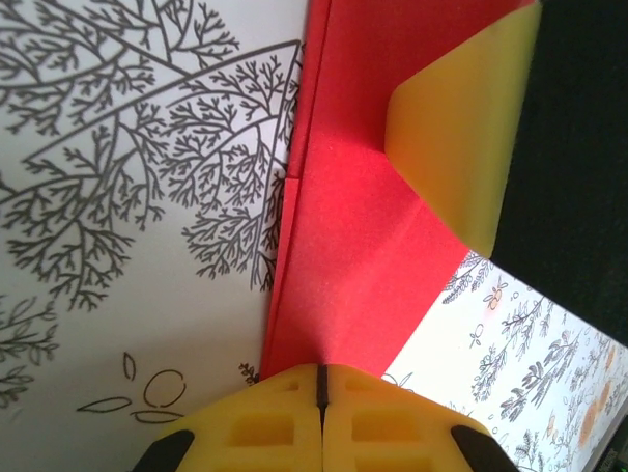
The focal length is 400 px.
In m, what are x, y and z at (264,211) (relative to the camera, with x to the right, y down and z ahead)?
(-0.009, -0.005, 0.078)

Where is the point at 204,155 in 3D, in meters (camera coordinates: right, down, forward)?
(-0.018, -0.014, 0.068)

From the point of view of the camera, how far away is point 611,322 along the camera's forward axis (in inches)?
2.03

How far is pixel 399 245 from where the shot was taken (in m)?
0.104

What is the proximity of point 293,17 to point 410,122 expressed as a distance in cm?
3.0

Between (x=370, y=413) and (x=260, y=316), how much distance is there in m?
0.028

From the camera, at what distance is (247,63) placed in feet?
0.230

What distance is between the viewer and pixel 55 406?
0.060 m

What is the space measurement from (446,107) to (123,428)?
76mm

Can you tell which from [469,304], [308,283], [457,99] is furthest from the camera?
[469,304]

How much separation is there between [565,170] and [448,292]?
84mm

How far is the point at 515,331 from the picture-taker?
0.177 m

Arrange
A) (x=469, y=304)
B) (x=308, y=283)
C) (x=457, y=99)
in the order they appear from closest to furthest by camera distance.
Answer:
(x=457, y=99) → (x=308, y=283) → (x=469, y=304)

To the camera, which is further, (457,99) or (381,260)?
(381,260)

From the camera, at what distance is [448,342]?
13.7 cm

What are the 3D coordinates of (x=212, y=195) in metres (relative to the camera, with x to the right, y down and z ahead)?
(-0.018, -0.007, 0.071)

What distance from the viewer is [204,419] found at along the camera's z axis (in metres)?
0.067

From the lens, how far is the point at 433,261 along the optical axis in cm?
11.6

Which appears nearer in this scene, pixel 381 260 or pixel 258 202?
pixel 258 202

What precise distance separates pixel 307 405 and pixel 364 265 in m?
0.036

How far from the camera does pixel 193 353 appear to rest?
2.90 inches

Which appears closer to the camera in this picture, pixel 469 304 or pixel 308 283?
pixel 308 283
